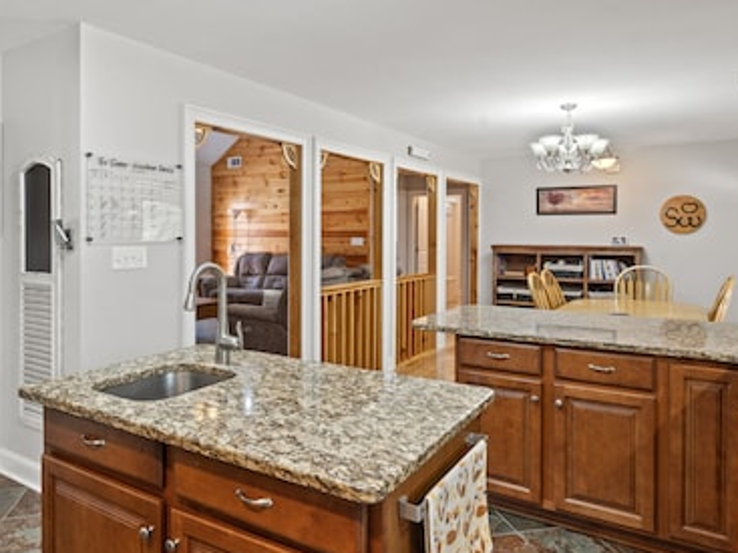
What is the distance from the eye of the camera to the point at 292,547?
125 cm

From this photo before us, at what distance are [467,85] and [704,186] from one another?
4.03 metres

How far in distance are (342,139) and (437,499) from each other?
3.87m

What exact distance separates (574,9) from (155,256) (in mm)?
2388

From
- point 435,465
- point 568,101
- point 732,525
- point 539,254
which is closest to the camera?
point 435,465

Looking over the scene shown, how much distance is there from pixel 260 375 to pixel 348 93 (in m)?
2.76

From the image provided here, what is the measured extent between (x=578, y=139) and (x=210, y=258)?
5201mm

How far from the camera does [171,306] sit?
3293mm

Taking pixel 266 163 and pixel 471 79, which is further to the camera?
pixel 266 163

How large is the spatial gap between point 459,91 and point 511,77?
445mm

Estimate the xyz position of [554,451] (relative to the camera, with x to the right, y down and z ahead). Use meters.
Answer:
(0.79, 0.75, 2.62)

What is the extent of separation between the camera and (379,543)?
1.17 meters

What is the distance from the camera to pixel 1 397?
10.5 ft

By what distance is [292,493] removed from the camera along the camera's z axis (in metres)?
1.24

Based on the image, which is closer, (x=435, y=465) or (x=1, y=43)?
(x=435, y=465)

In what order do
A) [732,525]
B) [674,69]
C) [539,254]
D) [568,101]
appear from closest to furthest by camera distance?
[732,525] → [674,69] → [568,101] → [539,254]

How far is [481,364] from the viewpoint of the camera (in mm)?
2751

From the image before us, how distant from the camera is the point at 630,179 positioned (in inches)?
275

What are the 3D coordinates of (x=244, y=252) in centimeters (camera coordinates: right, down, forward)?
(-167, -33, 785)

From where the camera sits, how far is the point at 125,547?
151 cm

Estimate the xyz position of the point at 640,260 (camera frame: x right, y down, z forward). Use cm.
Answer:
(310, -20, 694)

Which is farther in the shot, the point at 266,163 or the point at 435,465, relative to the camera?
the point at 266,163

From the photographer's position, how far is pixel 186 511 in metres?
1.40
